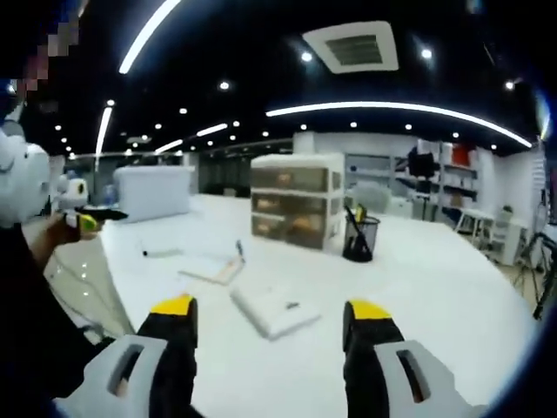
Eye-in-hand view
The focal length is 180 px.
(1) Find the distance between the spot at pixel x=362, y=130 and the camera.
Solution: 4.5 m
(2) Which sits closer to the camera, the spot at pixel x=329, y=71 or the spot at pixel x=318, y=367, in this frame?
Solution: the spot at pixel x=318, y=367
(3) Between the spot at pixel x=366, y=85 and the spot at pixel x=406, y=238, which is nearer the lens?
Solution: the spot at pixel x=406, y=238
